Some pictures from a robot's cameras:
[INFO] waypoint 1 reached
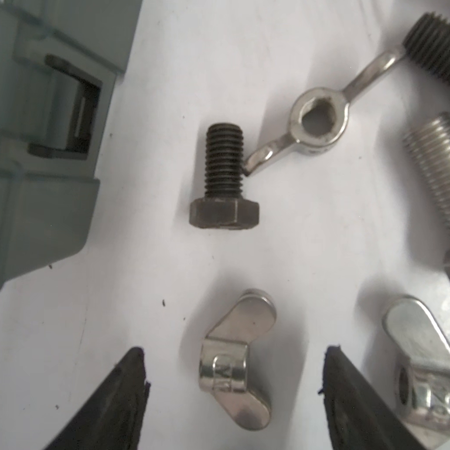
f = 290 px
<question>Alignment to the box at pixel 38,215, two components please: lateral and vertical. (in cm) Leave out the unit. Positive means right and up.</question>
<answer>-5.8, 4.4</answer>
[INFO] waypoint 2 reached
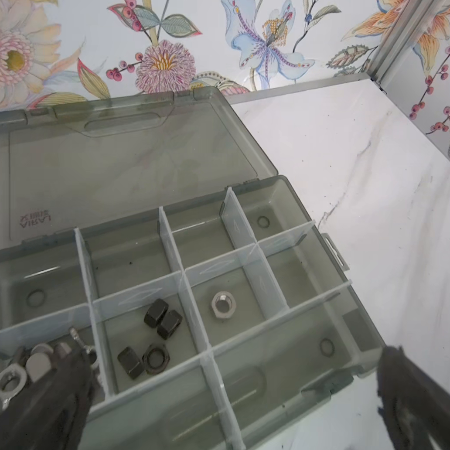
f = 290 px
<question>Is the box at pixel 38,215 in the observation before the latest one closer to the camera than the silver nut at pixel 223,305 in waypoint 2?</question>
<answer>yes</answer>
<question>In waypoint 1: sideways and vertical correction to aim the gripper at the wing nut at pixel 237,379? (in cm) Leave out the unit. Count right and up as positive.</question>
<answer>0.2, -1.1</answer>
